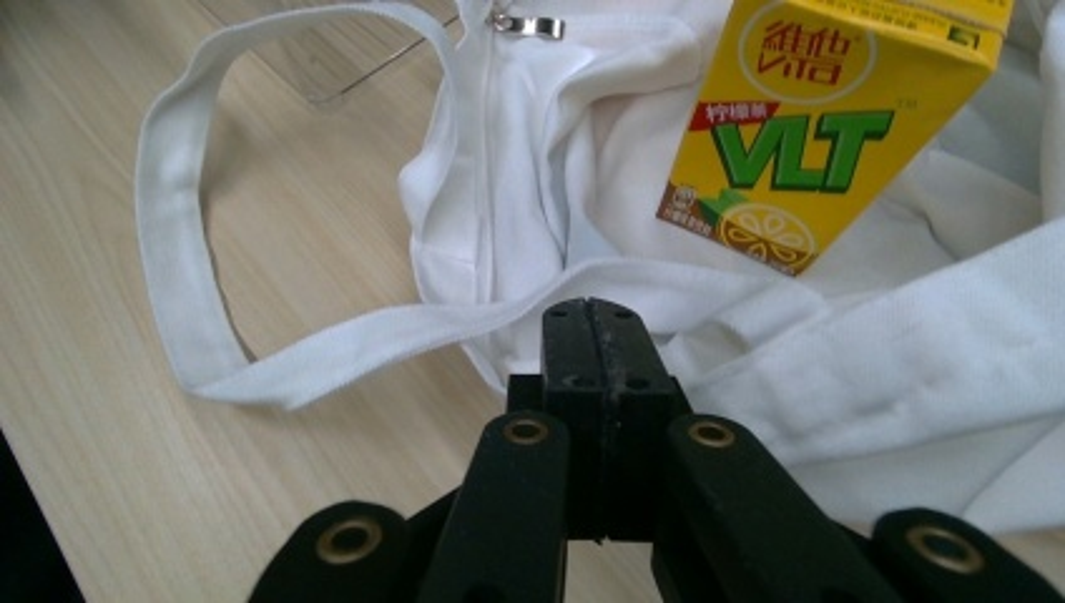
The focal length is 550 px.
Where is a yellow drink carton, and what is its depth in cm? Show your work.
Location: (840, 76)
Opposite edges: (712, 66), (921, 146)
Apparent span = sqrt((921 - 712)^2 + (146 - 66)^2) = 224 px
True span ≈ 6.1 cm
Depth = focal length * true span / apparent span = 550 * 6.1 / 224 = 15.0 cm
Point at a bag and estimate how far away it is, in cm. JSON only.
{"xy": [882, 360], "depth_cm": 12.6}
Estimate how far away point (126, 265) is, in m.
0.230
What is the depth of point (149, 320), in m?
0.218
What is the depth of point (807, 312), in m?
0.133
